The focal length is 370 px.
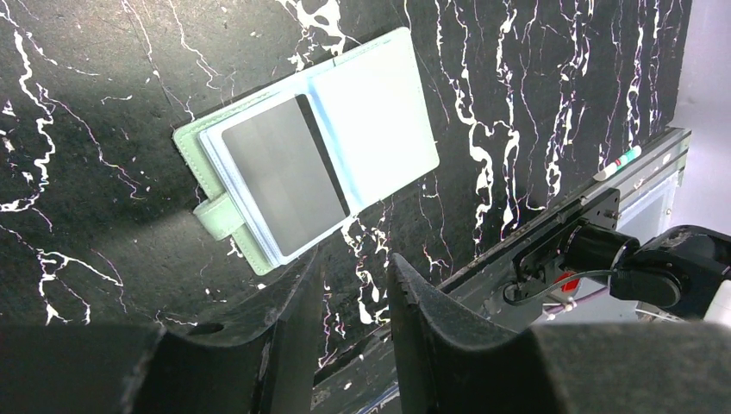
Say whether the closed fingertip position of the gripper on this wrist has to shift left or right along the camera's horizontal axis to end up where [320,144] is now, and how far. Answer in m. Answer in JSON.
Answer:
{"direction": "left", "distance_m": 0.021}

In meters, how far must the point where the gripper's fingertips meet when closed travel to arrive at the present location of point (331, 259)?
0.13

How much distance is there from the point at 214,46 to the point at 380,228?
0.17 meters

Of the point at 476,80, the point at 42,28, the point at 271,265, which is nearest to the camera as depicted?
the point at 42,28

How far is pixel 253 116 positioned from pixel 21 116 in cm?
9.9

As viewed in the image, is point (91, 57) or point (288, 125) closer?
point (91, 57)

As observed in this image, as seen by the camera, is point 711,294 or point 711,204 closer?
point 711,294

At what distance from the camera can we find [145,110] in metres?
0.18

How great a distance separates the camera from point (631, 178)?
50.0 centimetres

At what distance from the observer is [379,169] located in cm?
26.0

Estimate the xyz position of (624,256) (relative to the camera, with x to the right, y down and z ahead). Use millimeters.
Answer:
(278, 48, 386)

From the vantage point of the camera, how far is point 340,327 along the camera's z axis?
11.73 inches

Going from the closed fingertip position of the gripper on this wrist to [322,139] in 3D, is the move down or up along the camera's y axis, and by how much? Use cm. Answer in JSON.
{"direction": "up", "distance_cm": 6.1}

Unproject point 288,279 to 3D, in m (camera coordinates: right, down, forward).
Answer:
(-0.021, 0.020, 0.110)

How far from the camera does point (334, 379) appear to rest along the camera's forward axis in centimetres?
31.5

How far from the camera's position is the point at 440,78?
0.911 feet

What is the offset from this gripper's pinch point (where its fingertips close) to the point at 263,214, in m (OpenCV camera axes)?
(-0.054, -0.016, 0.070)

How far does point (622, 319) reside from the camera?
2.052ft

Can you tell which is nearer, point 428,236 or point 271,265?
point 271,265

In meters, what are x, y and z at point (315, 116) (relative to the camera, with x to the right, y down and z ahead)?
(-0.026, -0.057, 0.223)

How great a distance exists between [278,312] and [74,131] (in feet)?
0.51

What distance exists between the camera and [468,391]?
0.05 m

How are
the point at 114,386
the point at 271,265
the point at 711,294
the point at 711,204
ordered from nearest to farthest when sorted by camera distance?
the point at 114,386 < the point at 271,265 < the point at 711,294 < the point at 711,204

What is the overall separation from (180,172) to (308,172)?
0.07m

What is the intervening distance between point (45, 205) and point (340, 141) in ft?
0.51

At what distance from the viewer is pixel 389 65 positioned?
0.24m

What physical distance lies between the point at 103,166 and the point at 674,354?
0.715ft
